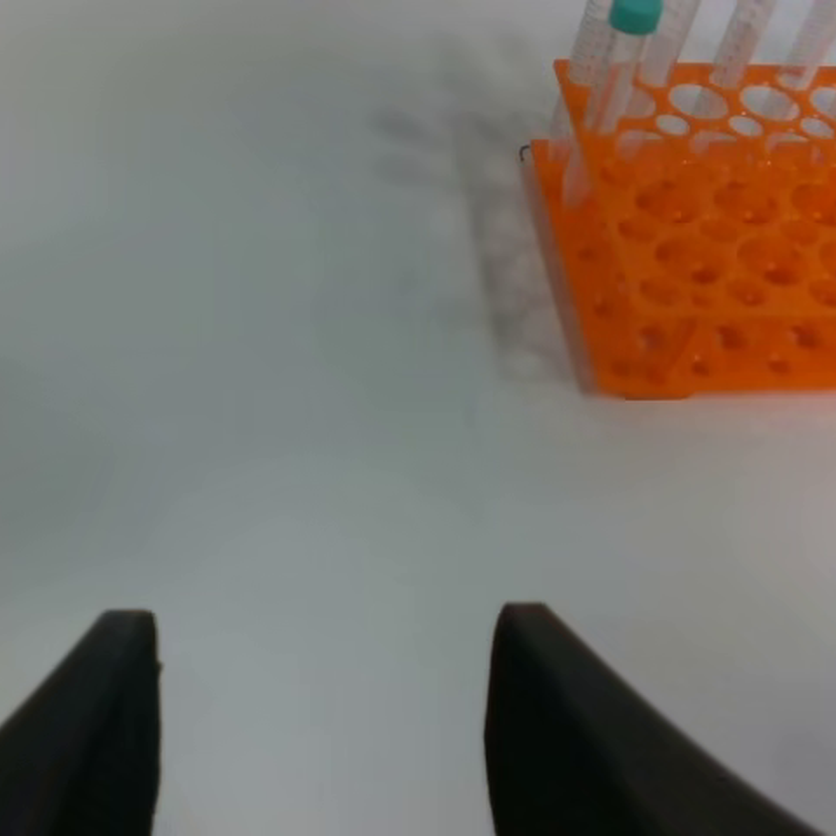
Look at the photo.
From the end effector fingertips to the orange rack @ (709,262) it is thirty-two centimetres.
